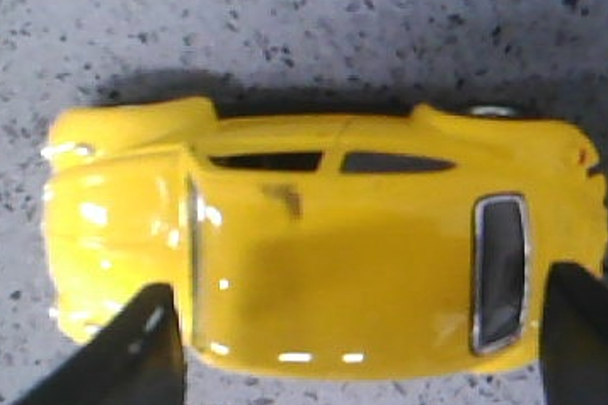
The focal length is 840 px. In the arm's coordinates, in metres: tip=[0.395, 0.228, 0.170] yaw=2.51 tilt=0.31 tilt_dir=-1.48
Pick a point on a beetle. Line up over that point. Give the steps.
Beetle: pixel (327, 239)
Spot straight below the gripper: (396, 296)
Error right in the image ≈ -0.010 m
Error up in the image ≈ 0.009 m
Image right, in the arm's axes = (cos(yaw), sin(yaw)) = (cos(2.51), sin(2.51)) = (-0.807, 0.590)
Image up, in the arm's axes = (-sin(yaw), cos(yaw)) = (-0.590, -0.807)
Move = error right · image right + error up · image up = -0.010 · (-0.807, 0.590) + 0.009 · (-0.590, -0.807) = (0.003, -0.013) m
New position = tip + move = (0.395, 0.228) + (0.003, -0.013) = (0.398, 0.215) m
Distance to move = √(0.003² + (-0.013)²) = 0.013 m
Lined up already (within 0.02 m)? 0.013 < 0.02, so yes
